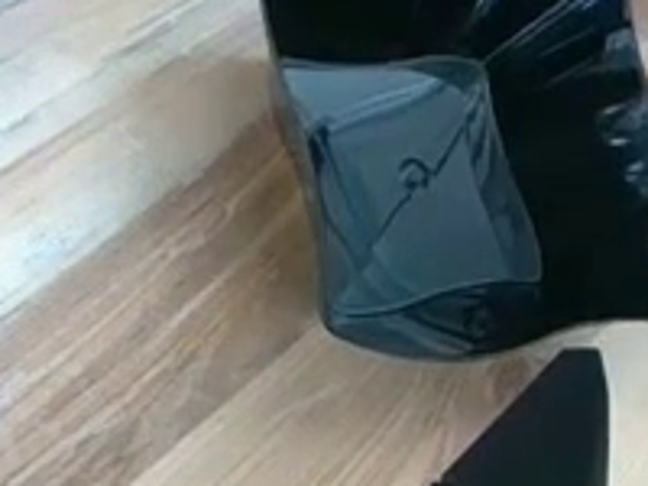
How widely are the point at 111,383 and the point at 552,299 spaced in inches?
3.41

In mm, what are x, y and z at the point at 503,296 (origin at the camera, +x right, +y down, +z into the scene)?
(38, 11, 216)

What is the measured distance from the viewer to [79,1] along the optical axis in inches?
7.84

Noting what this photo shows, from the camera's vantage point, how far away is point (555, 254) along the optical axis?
22.3 cm

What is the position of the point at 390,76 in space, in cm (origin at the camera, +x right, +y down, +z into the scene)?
(1.5, -3.5, 22.2)

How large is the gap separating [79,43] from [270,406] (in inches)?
2.84

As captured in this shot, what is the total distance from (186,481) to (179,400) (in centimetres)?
1.3

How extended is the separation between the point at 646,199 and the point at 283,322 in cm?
7.6

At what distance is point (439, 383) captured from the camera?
206 millimetres

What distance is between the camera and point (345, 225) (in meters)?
0.206

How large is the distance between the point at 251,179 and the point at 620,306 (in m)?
0.074

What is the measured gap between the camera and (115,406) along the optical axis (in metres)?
0.180

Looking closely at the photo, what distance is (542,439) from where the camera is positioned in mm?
81

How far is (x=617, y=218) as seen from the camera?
0.691 feet

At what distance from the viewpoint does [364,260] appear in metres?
0.206

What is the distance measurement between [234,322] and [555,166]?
0.255 ft

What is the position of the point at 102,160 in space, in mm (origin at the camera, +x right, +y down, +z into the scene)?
(-37, -14, 192)

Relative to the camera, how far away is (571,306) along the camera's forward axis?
20.3 centimetres
